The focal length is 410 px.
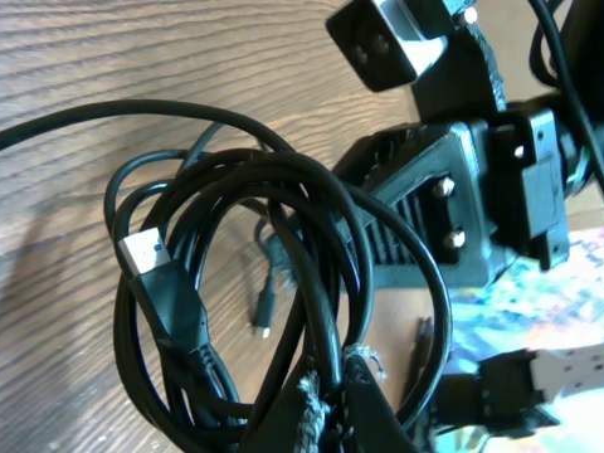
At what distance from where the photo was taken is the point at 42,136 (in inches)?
7.19

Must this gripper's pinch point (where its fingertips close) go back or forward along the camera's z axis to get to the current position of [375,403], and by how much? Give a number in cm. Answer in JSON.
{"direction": "back", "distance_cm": 2.8}

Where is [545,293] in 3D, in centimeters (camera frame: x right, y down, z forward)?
(61.6, 17.1, 97.9)

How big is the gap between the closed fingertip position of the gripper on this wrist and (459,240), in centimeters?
8.3

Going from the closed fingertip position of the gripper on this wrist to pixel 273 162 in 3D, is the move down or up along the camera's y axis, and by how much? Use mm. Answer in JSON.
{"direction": "up", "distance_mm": 51}

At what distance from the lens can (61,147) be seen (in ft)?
0.619

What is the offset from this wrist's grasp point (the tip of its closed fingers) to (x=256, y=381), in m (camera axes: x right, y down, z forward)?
(-0.038, 0.068, 0.177)

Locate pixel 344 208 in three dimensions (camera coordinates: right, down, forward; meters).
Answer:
(0.011, -0.005, 0.104)

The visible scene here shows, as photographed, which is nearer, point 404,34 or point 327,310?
point 327,310

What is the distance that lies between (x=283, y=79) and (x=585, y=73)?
0.889ft

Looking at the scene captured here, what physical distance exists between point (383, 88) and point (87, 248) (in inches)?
5.94

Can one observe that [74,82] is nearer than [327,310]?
No

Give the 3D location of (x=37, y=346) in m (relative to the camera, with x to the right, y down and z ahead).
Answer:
(-0.101, 0.046, 0.165)

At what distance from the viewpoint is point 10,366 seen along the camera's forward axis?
0.514 ft

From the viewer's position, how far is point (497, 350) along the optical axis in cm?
105.2

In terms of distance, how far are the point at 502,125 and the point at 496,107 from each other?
0.041 feet

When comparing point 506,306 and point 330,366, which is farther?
point 506,306

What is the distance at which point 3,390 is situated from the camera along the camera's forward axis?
6.02 inches

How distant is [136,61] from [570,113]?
0.226 meters

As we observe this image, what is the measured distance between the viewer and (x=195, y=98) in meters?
0.273

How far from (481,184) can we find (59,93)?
0.612 feet

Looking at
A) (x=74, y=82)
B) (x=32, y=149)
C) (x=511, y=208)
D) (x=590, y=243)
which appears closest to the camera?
(x=511, y=208)

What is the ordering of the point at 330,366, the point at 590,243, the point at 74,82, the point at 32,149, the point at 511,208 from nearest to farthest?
the point at 330,366 < the point at 511,208 < the point at 32,149 < the point at 74,82 < the point at 590,243

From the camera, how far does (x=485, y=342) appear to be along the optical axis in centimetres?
106.7

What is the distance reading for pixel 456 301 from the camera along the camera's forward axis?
3.541ft

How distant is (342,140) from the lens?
499 millimetres

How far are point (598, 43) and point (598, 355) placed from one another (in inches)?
14.15
